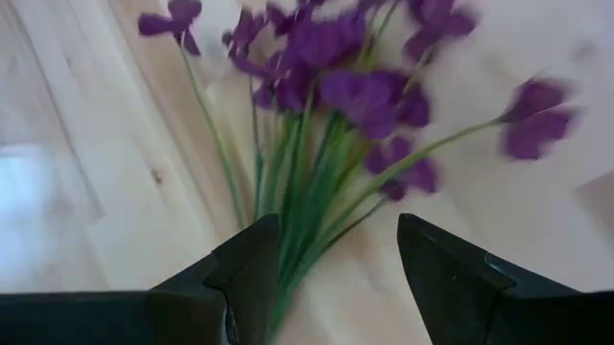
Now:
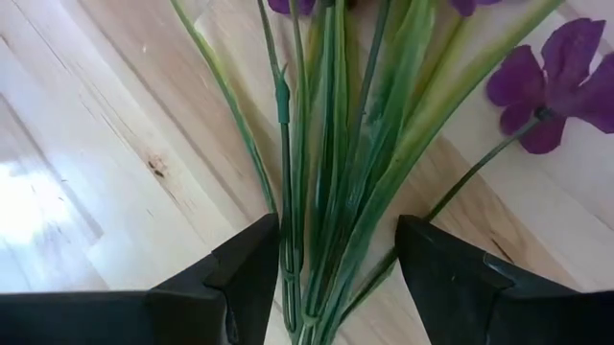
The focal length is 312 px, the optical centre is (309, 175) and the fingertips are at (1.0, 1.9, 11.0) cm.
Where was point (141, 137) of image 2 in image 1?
[153, 154]
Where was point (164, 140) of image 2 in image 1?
[169, 160]
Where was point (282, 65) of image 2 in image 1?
[261, 143]
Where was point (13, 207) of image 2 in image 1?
[36, 182]
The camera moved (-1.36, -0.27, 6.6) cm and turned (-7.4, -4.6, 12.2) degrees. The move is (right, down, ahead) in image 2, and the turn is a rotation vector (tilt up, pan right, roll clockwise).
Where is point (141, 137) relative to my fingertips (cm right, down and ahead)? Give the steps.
Match in image 1: (153, 154)
Lens distortion: small
Corrected for the turn = (153, 154) rotated by (7.4, 4.6, -12.2) degrees = (177, 145)
Parallax in x = 177 - 141 = 36 px
Pixels from centre = 177 - 309 = -132 px
Depth = (focal length * move right - pixels from centre * move ahead) / parallax = (312 * (-1.36) - (-132) * 6.6) / 36 = (-424.32 - (-871.2)) / 36 = 446.88 / 36 = 12.4 cm
Right of the camera = (x - centre x) * depth / focal length = (141 - 309) * 12.4 / 312 = -6.7 cm
Down from the camera = (y - centre y) * depth / focal length = (137 - 175) * 12.4 / 312 = -1.5 cm
From the fingertips = (right, down, depth) - fingertips = (-6.7, -1.5, 12.4) - (1.0, 1.9, 11.0) = (-7.7, -3.4, 1.4) cm
Would the fingertips close on that exact spot? no
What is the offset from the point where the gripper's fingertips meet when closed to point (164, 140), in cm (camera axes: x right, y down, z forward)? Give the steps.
Match in image 1: (169, 160)
Lens distortion: small
Corrected for the turn = (169, 160) rotated by (7.4, 4.6, -12.2) degrees = (193, 147)
Parallax in x = 193 - 164 = 29 px
Pixels from centre = 193 - 309 = -116 px
Depth = (focal length * move right - pixels from centre * move ahead) / parallax = (312 * (-1.36) - (-116) * 6.6) / 29 = (-424.32 - (-765.6)) / 29 = 341.28 / 29 = 11.8 cm
Right of the camera = (x - centre x) * depth / focal length = (164 - 309) * 11.8 / 312 = -5.5 cm
Down from the camera = (y - centre y) * depth / focal length = (140 - 175) * 11.8 / 312 = -1.3 cm
From the fingertips = (right, down, depth) - fingertips = (-5.5, -1.3, 11.8) - (1.0, 1.9, 11.0) = (-6.5, -3.2, 0.8) cm
Would the fingertips close on that exact spot? no
